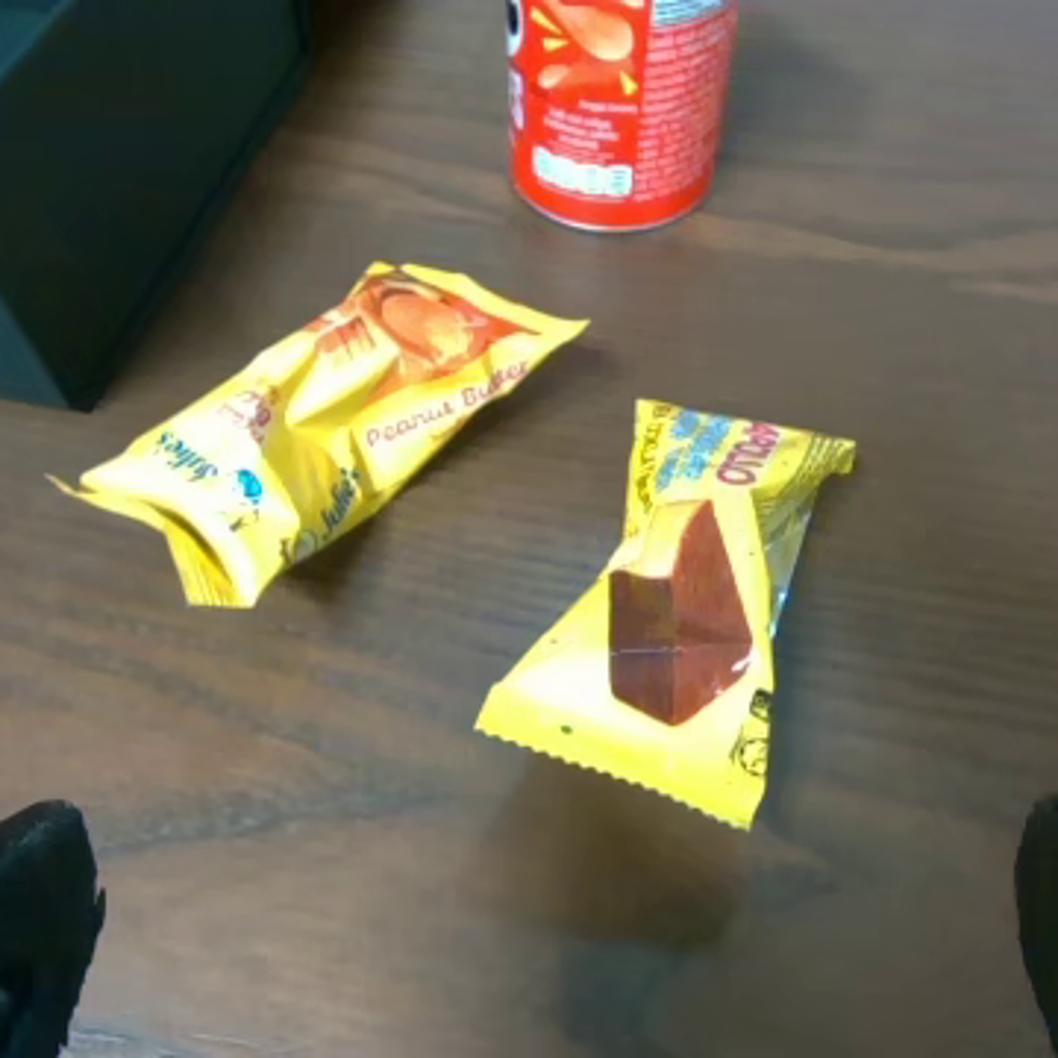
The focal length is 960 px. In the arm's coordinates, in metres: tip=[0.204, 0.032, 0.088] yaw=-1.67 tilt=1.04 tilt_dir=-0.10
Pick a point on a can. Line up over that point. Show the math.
Can: pixel (618, 60)
Where the gripper would land: (545, 1021)
Error right in the image ~ 0.019 m
Error up in the image ~ 0.219 m
Image right, in the arm's axes = (cos(yaw), sin(yaw)) = (cos(-1.67), sin(-1.67)) = (-0.099, -0.995)
Image up, in the arm's axes = (-sin(yaw), cos(yaw)) = (0.995, -0.099)
Move = error right * image right + error up * image up = 0.019 * (-0.099, -0.995) + 0.219 * (0.995, -0.099) = (0.216, -0.041) m
New position = tip + move = (0.204, 0.032) + (0.216, -0.041) = (0.420, -0.009) m
Length of the move = sqrt(0.216**2 + (-0.041)**2) = 0.220 m
Lined up already (within 0.02 m)? 0.220 >= 0.02, so no
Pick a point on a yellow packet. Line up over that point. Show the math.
Yellow packet: pixel (286, 456)
Where the gripper would land: (545, 1021)
Error right in the image ~ -0.057 m
Error up in the image ~ 0.105 m
Image right, in the arm's axes = (cos(yaw), sin(yaw)) = (cos(-1.67), sin(-1.67)) = (-0.099, -0.995)
Image up, in the arm's axes = (-sin(yaw), cos(yaw)) = (0.995, -0.099)
Move = error right * image right + error up * image up = -0.057 * (-0.099, -0.995) + 0.105 * (0.995, -0.099) = (0.110, 0.046) m
New position = tip + move = (0.204, 0.032) + (0.110, 0.046) = (0.314, 0.078) m
Length of the move = sqrt(0.110**2 + 0.046**2) = 0.119 m
Lined up already (within 0.02 m)? 0.119 >= 0.02, so no
